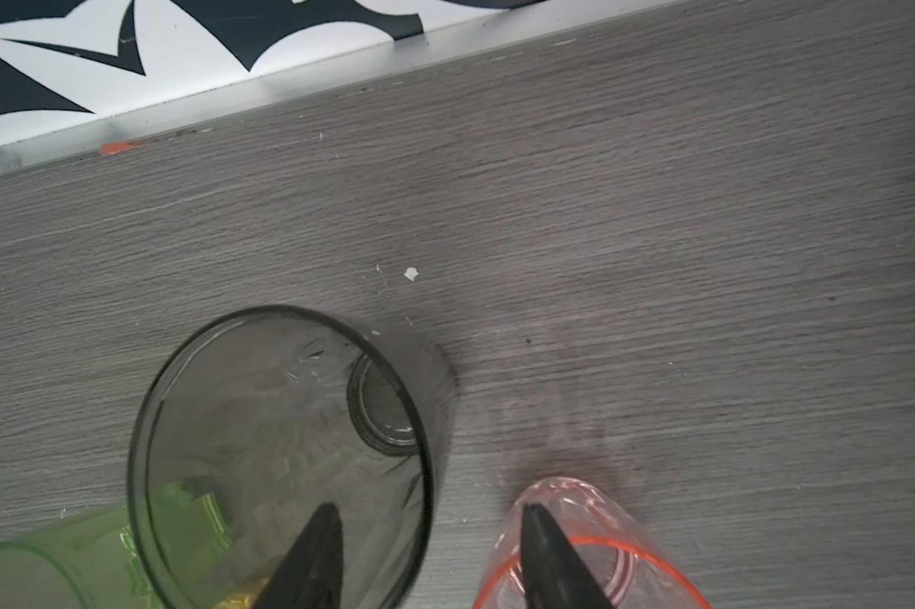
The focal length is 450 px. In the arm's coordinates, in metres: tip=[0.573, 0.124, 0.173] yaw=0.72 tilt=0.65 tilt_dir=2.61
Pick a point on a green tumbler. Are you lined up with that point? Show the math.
Green tumbler: pixel (51, 590)
Spot straight below the gripper: (497, 410)
Gap right in the image ≈ -0.170 m
Gap up in the image ≈ -0.057 m
Image right, in the arm's axes = (cos(yaw), sin(yaw)) = (cos(0.72), sin(0.72)) = (0.752, 0.659)
Image up, in the arm's axes = (-sin(yaw), cos(yaw)) = (-0.659, 0.752)
Move = gap right × image right + gap up × image up = -0.170 × (0.752, 0.659) + (-0.057) × (-0.659, 0.752) = (-0.090, -0.155) m
Target = tip + move = (0.573, 0.124) + (-0.090, -0.155) = (0.483, -0.031) m
Distance to move = √((-0.090)² + (-0.155)²) = 0.179 m
Lined up (within 0.02 m)? 0.179 ≥ 0.02, so no
